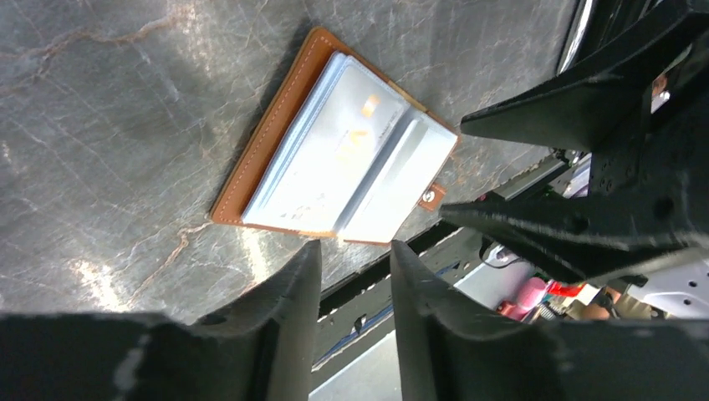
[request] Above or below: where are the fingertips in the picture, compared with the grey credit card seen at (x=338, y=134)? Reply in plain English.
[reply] In the picture, the fingertips are below the grey credit card seen at (x=338, y=134).
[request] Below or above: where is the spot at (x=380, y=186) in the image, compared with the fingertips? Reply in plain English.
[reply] The spot at (x=380, y=186) appears above the fingertips in the image.
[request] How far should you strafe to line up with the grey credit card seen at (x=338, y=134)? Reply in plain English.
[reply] Measured sideways from the fingers, the position of the grey credit card seen at (x=338, y=134) is 9 millimetres to the left.
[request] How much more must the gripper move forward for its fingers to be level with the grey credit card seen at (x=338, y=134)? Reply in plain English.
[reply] Ignoring sideways offset, the grey credit card seen at (x=338, y=134) is ahead of the fingertips along the tool axis by 66 millimetres.
